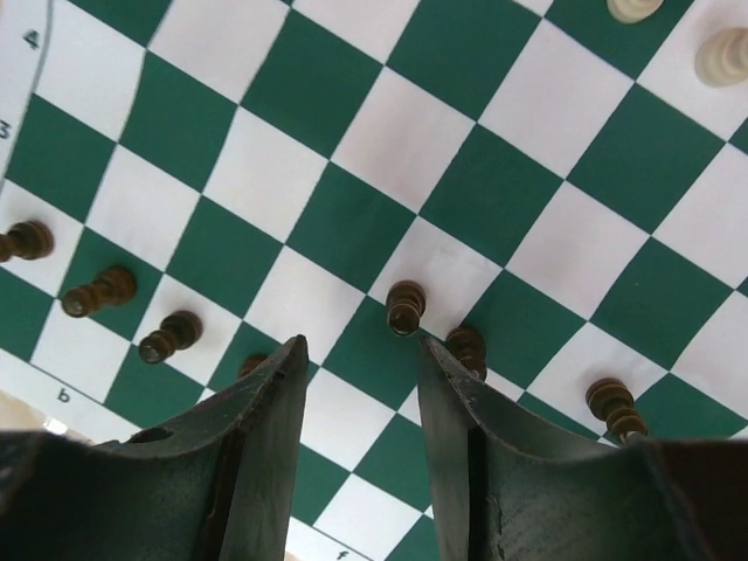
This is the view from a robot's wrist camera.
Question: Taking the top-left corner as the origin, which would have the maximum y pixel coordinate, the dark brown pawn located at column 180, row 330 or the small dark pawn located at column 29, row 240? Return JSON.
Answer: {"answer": "the dark brown pawn"}

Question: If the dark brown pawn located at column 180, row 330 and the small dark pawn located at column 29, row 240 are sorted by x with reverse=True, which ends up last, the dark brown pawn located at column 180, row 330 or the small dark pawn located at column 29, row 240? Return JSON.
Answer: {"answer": "the small dark pawn"}

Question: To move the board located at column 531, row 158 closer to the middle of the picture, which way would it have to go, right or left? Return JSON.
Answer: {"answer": "left"}

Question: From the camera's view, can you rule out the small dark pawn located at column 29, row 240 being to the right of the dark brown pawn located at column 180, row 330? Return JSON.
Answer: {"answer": "yes"}

